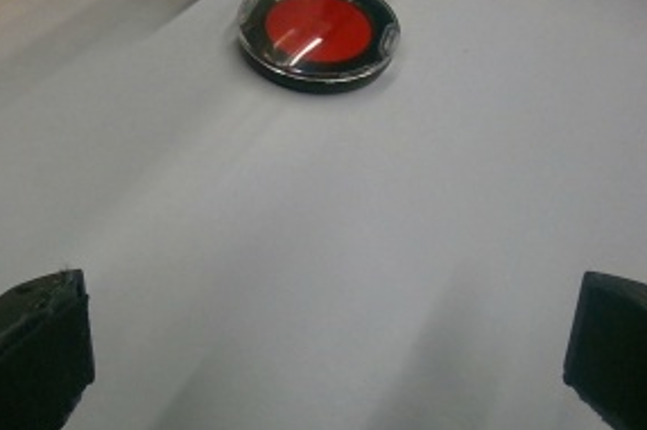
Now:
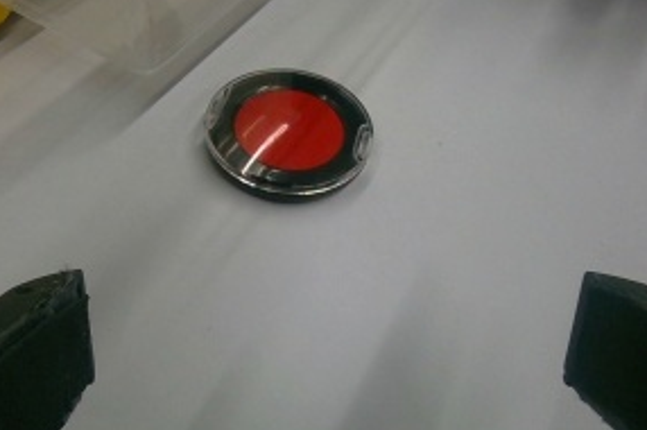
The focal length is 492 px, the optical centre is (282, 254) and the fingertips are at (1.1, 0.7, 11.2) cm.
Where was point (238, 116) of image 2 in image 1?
[269, 17]
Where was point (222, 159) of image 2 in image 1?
[254, 52]
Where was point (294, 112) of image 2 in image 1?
[322, 13]
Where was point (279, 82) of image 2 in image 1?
out of view
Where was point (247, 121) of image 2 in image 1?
[278, 21]
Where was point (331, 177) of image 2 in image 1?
[356, 67]
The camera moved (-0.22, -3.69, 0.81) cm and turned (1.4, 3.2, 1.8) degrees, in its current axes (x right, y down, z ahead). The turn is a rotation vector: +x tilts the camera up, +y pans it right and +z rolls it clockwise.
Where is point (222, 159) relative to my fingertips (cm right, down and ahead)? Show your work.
In image 1: (254, 52)
Lens distortion: small
Without the rotation = (254, 52) rotated by (-1.4, -3.2, -1.8) degrees = (221, 66)
Shift in y = 66 - 159 = -93 px
Pixels from centre = 66 - 254 = -188 px
Depth = (focal length · move down - pixels from centre · move ahead) / shift = (492 · (-3.69) - (-188) · 0.81) / (-93) = (-1815.48 - (-152.28)) / (-93) = -1663.2 / (-93) = 17.9 cm
Right of the camera = (x - centre x) · depth / focal length = (222 - 282) · 17.9 / 492 = -2.2 cm
Down from the camera = (y - centre y) · depth / focal length = (159 - 254) · 17.9 / 492 = -3.5 cm
From the fingertips = (right, down, depth) - fingertips = (-2.2, -3.5, 17.9) - (1.1, 0.7, 11.2) = (-3.3, -4.2, 6.7) cm
Between the fingers? no
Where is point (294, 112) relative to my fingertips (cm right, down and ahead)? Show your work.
In image 1: (322, 13)
Lens distortion: small
Without the rotation = (322, 13) rotated by (-1.4, -3.2, -1.8) degrees = (287, 28)
Shift in y = 28 - 112 = -84 px
Pixels from centre = 28 - 254 = -226 px
Depth = (focal length · move down - pixels from centre · move ahead) / shift = (492 · (-3.69) - (-226) · 0.81) / (-84) = (-1815.48 - (-183.06)) / (-84) = -1632.42 / (-84) = 19.4 cm
Right of the camera = (x - centre x) · depth / focal length = (294 - 282) · 19.4 / 492 = 0.5 cm
Down from the camera = (y - centre y) · depth / focal length = (112 - 254) · 19.4 / 492 = -5.6 cm
From the fingertips = (right, down, depth) - fingertips = (0.5, -5.6, 19.4) - (1.1, 0.7, 11.2) = (-0.6, -6.3, 8.2) cm
Between the fingers? no
